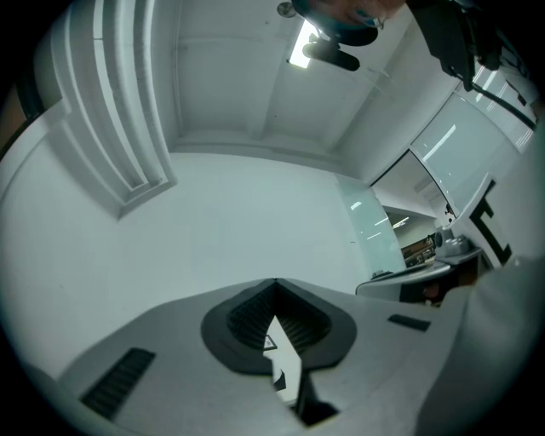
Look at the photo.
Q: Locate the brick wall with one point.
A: I can't spot any brick wall.
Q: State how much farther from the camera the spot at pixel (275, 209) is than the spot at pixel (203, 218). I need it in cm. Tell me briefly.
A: It's 24 centimetres farther away.
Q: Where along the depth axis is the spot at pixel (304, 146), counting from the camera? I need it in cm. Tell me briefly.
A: It's about 220 centimetres away.
